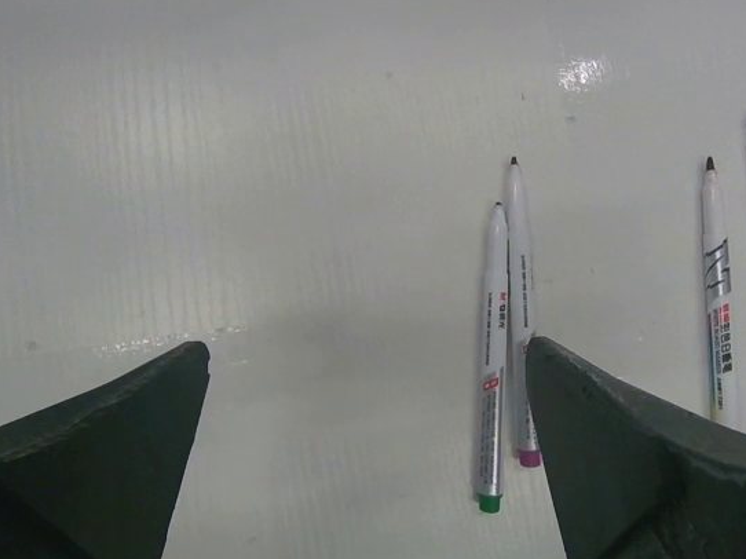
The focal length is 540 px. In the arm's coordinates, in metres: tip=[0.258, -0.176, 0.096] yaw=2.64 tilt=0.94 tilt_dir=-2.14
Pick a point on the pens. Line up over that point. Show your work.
Pens: pixel (496, 353)
Going straight down, the gripper lands at: (357, 339)
Offset right in the picture ≈ 0.059 m
Offset up in the picture ≈ -0.006 m
Picture right, in the arm's axes = (cos(yaw), sin(yaw)) = (cos(2.64), sin(2.64)) = (-0.877, 0.481)
Picture up, in the arm's axes = (-sin(yaw), cos(yaw)) = (-0.481, -0.877)
Move = offset right × picture right + offset up × picture up = 0.059 × (-0.877, 0.481) + (-0.006) × (-0.481, -0.877) = (-0.049, 0.034) m
Goal = tip + move = (0.258, -0.176) + (-0.049, 0.034) = (0.209, -0.142) m
Distance to move = √((-0.049)² + 0.034²) = 0.060 m
Lined up to begin with (within 0.02 m)? 0.060 ≥ 0.02, so no
